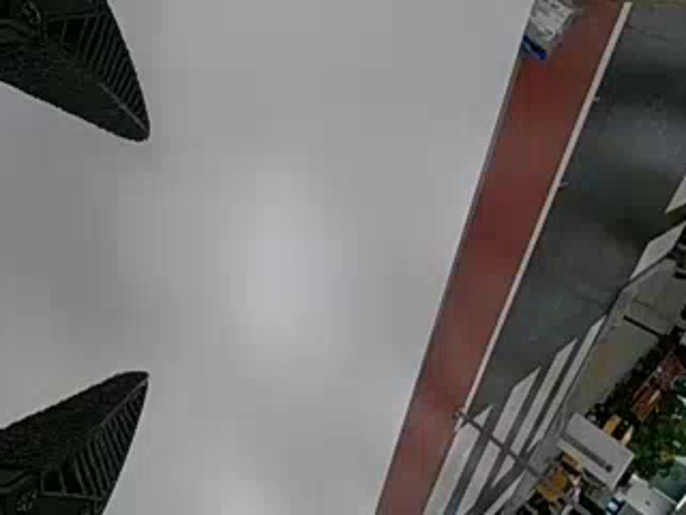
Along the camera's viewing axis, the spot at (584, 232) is 3731 millimetres out.
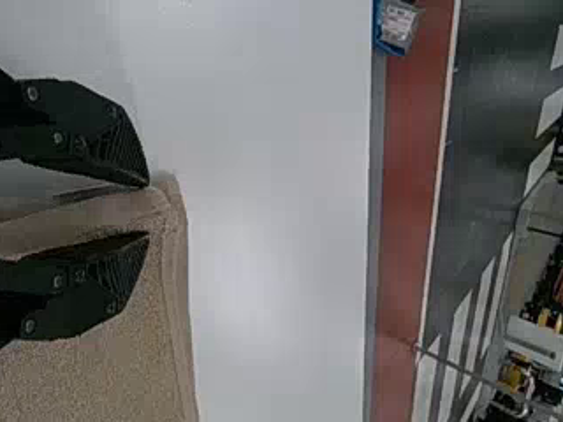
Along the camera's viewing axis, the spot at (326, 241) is 372 millimetres out.
